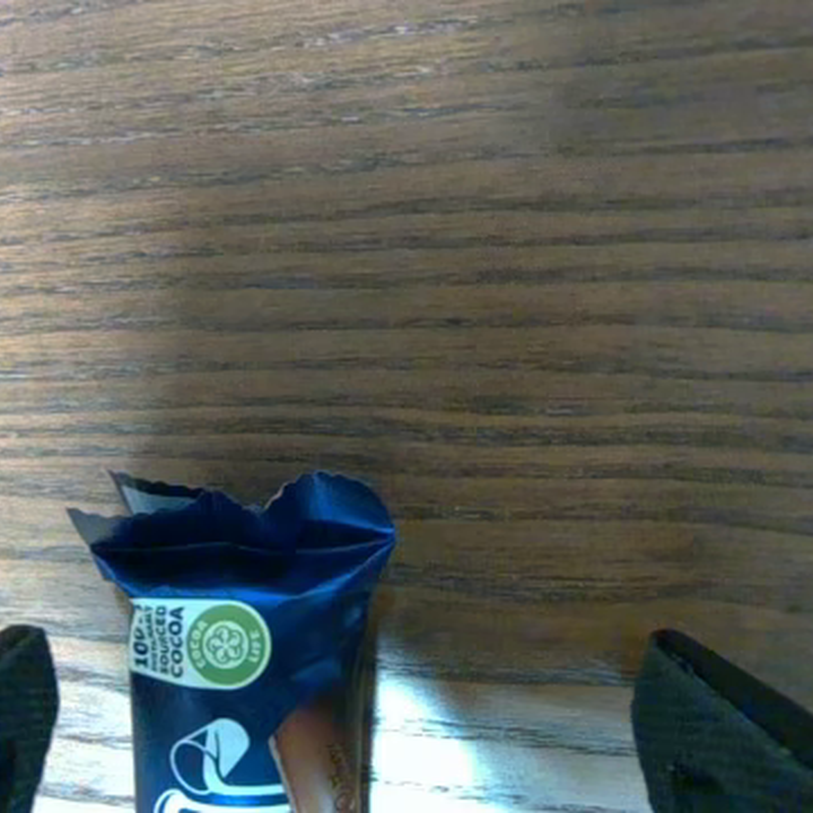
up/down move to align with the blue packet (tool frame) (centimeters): up: 1.4
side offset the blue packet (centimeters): left: 1.0
